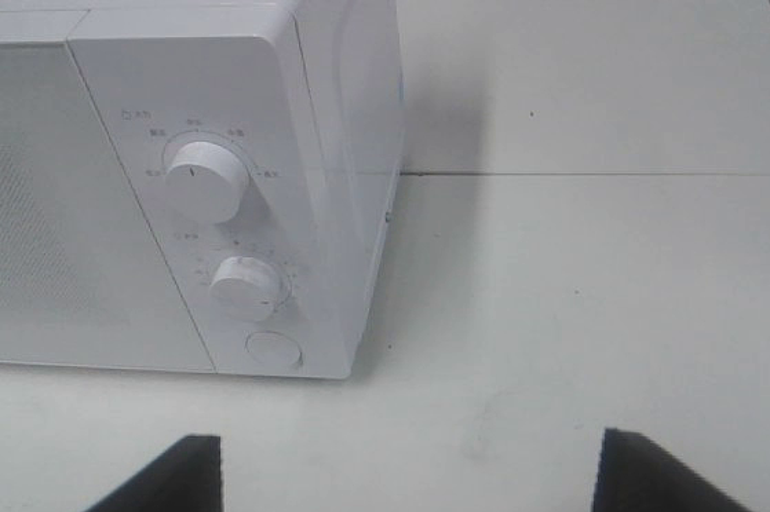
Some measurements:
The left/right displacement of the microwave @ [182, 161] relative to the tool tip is ten centimetres left.
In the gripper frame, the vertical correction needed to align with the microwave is two centimetres up.
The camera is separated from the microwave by thirty-two centimetres.
